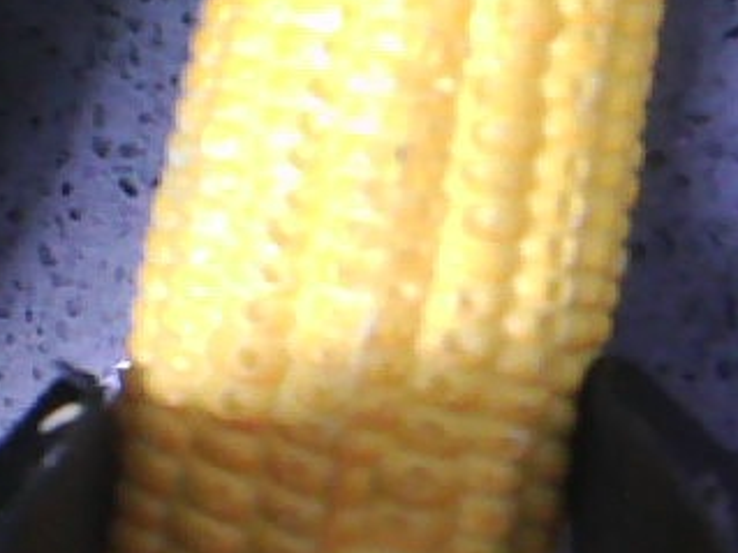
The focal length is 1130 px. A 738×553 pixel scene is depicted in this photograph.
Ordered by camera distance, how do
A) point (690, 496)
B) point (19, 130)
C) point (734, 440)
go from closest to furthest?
point (690, 496) < point (734, 440) < point (19, 130)

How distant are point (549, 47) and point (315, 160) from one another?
2.3 cm

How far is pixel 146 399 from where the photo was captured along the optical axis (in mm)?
106

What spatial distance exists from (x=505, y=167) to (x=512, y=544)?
1.33 inches

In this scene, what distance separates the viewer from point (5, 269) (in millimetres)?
160

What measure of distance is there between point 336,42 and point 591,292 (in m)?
0.03

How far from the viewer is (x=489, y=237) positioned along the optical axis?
10.0 centimetres

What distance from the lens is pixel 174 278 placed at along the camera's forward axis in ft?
0.35

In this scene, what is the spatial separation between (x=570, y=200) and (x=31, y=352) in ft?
0.29

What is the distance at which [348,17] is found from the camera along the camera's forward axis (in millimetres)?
98

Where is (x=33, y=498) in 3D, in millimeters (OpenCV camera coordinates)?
(-26, 17, 89)

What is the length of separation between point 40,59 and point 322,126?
0.07 meters

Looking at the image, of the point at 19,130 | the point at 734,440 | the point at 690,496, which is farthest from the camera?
the point at 19,130

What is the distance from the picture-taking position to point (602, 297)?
109mm

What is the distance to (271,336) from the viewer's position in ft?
0.33

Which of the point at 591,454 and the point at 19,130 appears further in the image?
the point at 19,130

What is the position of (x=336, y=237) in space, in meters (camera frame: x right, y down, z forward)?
(-0.003, -0.003, 0.099)

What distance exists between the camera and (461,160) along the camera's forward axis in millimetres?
98

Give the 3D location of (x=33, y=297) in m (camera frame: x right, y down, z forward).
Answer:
(-0.047, 0.003, 0.159)

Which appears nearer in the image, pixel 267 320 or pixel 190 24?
pixel 267 320

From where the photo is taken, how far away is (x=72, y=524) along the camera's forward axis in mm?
94

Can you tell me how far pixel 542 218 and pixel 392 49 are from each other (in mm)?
20

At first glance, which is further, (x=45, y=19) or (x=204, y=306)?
(x=45, y=19)
